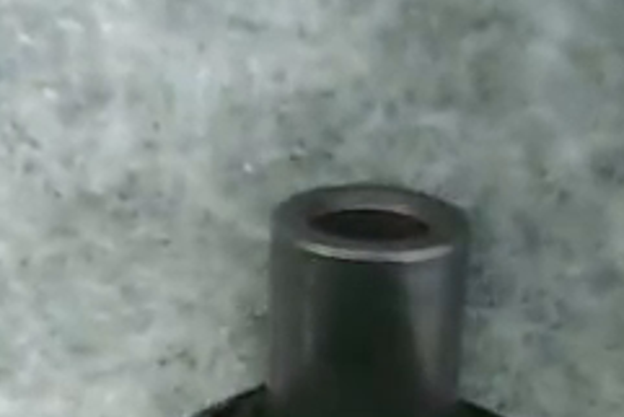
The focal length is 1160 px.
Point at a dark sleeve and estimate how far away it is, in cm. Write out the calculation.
Position in the image: (366, 335)
Edge pixels: (267, 379), (456, 388)
Apparent span = sqrt((456 - 267)^2 + (388 - 379)^2) = 189 px
Actual span ≈ 1.8 cm
Depth = focal length * actual span / apparent span = 1160 * 1.8 / 189 = 11.0 cm
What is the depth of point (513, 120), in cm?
12.0
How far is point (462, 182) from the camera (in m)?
0.12
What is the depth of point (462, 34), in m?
0.12
